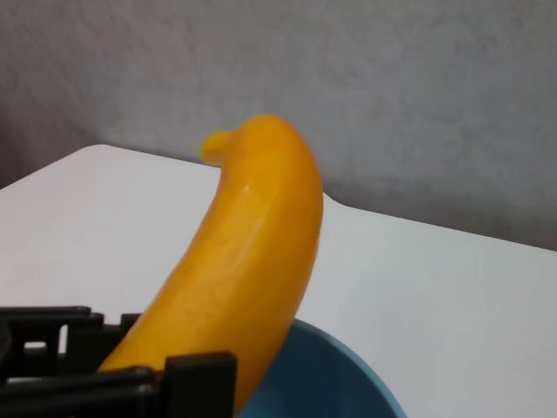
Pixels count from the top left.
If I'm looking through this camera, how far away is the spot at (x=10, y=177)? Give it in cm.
Looks like 108.2 centimetres.
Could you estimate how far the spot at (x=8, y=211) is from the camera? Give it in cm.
67.8 centimetres.
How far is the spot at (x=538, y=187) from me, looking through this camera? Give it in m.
Close to 0.497 metres.
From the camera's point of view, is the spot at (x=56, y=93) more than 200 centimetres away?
No.
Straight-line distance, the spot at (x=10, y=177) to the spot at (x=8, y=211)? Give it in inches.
Estimated: 18.1 inches.
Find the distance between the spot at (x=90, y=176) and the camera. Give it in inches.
About 29.4 inches.
